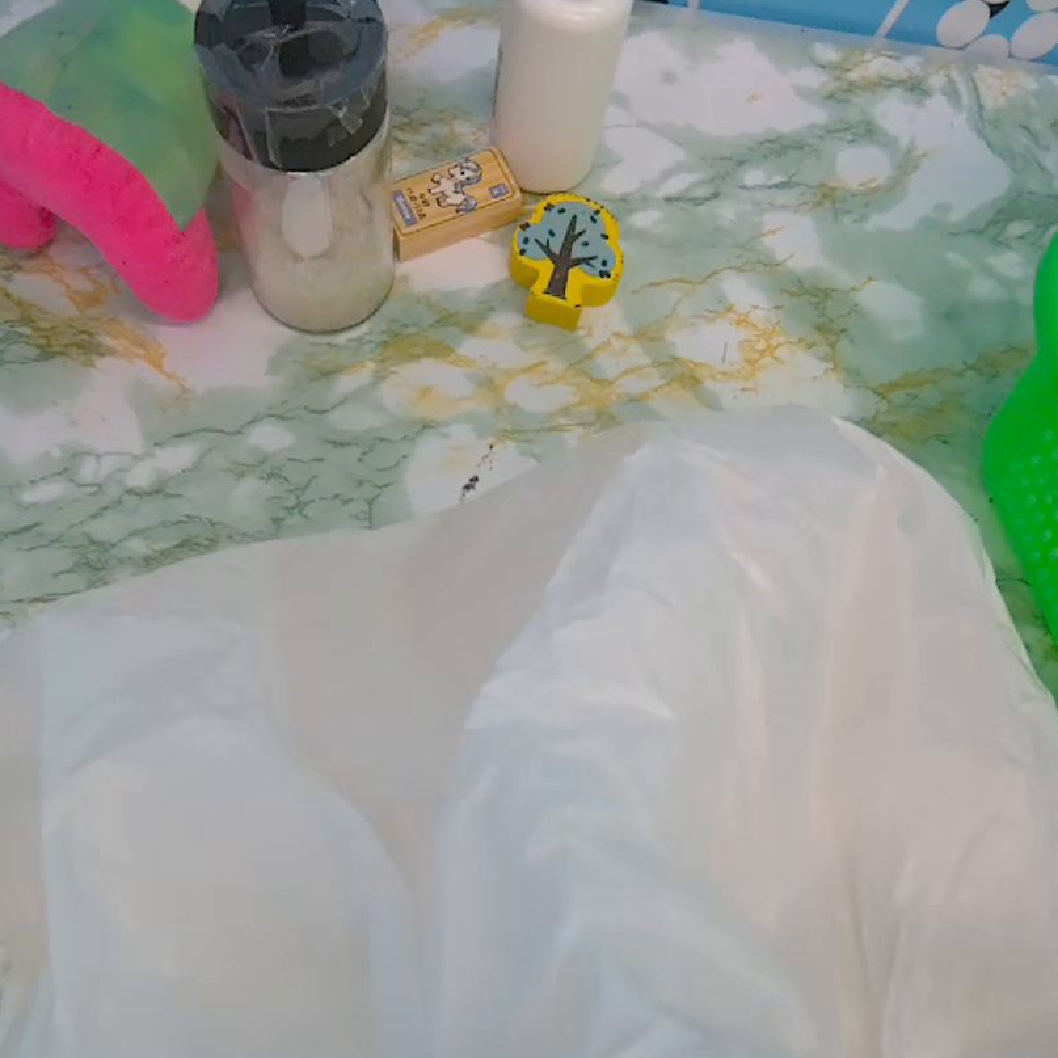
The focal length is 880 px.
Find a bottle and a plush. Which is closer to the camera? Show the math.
Bottle: at (559, 67), depth ≈ 35.1 cm
Plush: at (98, 150), depth ≈ 31.7 cm
Depths: 31.7 < 35.1
Closer: plush
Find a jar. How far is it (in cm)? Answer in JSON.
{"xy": [306, 150], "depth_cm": 29.4}
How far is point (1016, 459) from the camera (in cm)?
35.5
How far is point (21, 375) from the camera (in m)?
0.367
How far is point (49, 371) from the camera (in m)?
0.368
